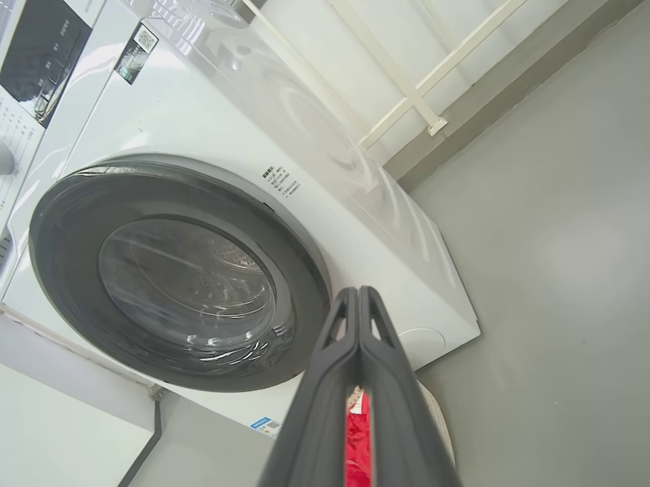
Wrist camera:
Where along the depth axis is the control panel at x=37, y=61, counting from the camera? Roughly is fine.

Around 43 centimetres.

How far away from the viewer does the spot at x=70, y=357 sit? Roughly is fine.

Estimated at 190 centimetres.

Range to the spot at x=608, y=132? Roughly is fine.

About 71 centimetres from the camera.

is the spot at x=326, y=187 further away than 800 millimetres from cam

no

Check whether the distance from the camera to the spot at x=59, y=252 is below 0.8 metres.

yes

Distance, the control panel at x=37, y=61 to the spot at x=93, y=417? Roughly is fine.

Around 200 centimetres, point to point.

